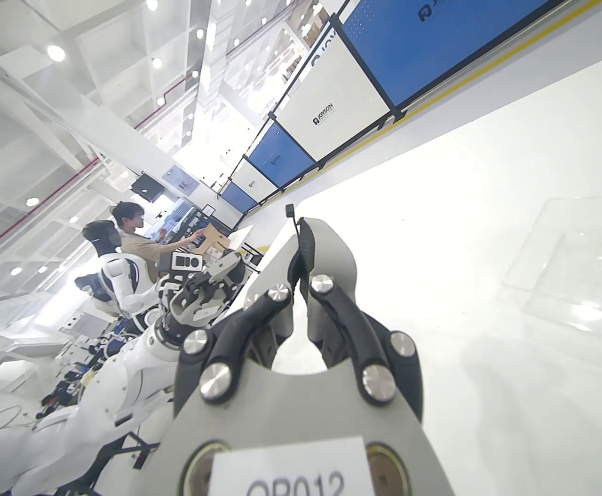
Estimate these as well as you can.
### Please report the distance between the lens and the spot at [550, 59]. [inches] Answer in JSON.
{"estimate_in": 47.3}

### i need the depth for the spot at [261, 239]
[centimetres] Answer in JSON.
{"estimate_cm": 363.6}

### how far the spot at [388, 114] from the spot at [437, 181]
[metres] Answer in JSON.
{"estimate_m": 2.484}

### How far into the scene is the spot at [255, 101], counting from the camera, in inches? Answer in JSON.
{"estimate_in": 251.2}

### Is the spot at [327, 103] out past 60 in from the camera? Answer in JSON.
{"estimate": true}

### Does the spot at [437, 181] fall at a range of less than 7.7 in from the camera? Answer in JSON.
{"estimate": false}

